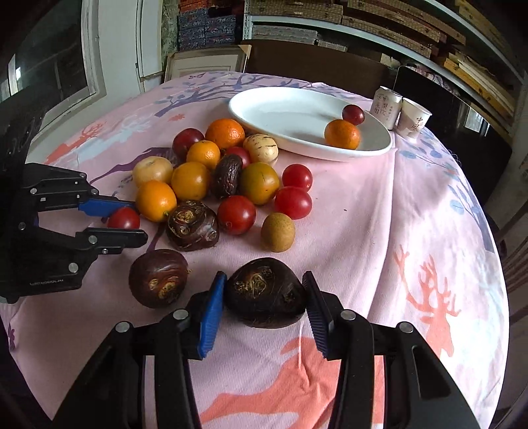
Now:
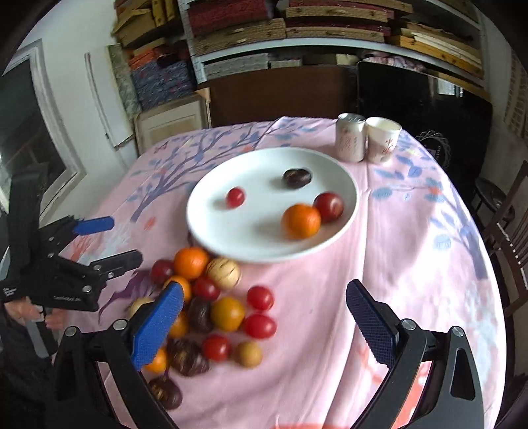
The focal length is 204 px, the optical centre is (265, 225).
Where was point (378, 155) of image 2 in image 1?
[406, 129]
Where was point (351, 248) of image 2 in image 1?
[382, 176]
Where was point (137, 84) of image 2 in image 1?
[181, 26]
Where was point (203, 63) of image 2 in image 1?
[253, 23]
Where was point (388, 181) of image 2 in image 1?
[413, 150]
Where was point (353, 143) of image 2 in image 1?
[388, 110]
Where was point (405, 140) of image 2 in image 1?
[429, 134]
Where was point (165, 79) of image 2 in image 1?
[210, 28]
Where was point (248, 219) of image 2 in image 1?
[286, 129]
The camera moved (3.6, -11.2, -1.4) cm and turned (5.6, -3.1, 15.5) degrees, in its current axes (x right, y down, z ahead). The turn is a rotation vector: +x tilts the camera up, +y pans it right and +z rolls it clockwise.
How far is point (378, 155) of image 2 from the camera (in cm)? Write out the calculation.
In image 1: (406, 129)
Lens distortion: too large to triangulate
Estimated depth ≈ 34.1 cm
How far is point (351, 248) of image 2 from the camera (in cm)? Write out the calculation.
In image 1: (382, 176)
Lens distortion: too large to triangulate
Estimated depth ≈ 24.5 cm
